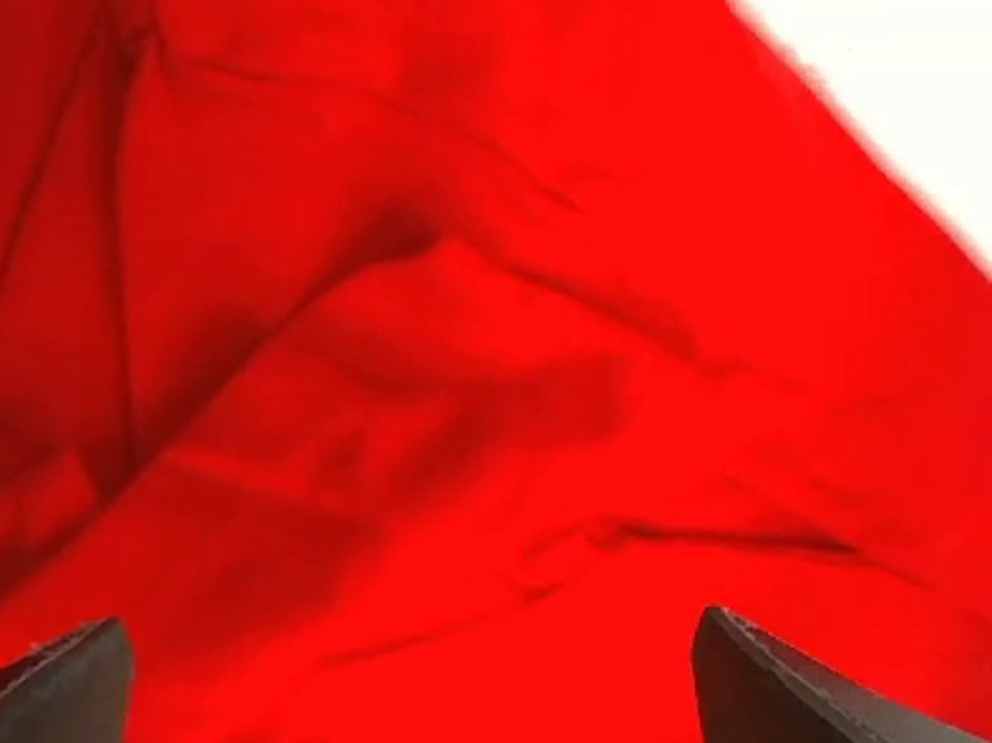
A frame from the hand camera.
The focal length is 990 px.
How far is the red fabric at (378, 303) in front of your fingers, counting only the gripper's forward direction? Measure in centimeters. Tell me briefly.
Approximately 9.9 cm.

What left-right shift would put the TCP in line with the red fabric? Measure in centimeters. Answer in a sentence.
It comes to 0.7 cm to the left.

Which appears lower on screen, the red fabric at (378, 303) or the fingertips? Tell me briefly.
In the photo, the fingertips appear lower than the red fabric at (378, 303).

